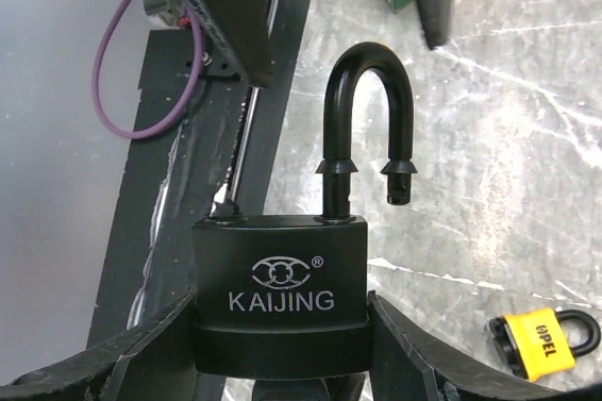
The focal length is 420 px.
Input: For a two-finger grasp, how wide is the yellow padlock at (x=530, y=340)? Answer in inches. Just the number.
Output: 1.7
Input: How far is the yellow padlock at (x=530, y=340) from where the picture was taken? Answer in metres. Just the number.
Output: 0.294
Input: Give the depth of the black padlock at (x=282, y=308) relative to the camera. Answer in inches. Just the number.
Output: 4.8
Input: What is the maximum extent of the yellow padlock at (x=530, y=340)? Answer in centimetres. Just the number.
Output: 7.2
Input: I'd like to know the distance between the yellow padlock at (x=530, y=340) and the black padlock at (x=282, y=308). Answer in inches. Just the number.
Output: 9.7
